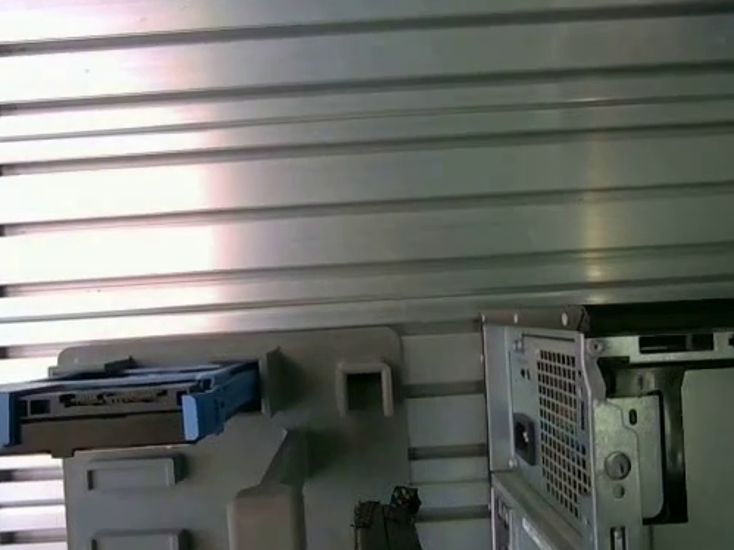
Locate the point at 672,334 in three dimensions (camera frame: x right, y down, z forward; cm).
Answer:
(10.8, 2.1, 20.8)

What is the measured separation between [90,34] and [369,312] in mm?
259

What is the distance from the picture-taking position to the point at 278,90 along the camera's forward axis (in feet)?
1.251

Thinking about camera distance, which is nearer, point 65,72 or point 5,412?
point 5,412

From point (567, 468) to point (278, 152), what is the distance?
251 millimetres

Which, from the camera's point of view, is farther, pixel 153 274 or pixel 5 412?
pixel 153 274

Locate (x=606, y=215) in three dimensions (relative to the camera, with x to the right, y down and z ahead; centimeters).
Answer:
(15.4, -3.8, 38.2)

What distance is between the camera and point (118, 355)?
36.2 centimetres

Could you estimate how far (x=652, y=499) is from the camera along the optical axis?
203 millimetres

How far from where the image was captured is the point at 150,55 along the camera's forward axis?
0.381 m

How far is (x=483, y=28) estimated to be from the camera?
38.7 cm

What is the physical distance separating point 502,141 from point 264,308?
0.187m

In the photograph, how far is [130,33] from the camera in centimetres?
38.2

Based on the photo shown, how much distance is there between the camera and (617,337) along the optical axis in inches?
8.22

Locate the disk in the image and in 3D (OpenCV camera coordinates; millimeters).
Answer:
(100, 408), at (-101, 50, 215)

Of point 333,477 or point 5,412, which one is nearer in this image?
point 5,412

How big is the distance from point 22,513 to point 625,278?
1.367 feet

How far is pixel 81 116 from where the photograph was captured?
0.378 meters
